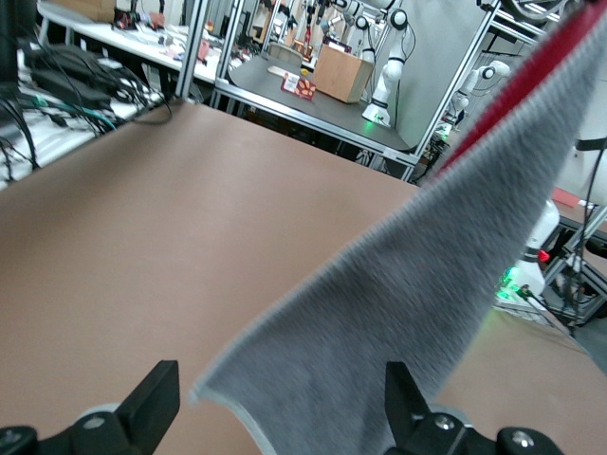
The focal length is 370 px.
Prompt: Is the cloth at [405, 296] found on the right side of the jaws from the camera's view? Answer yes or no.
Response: Yes

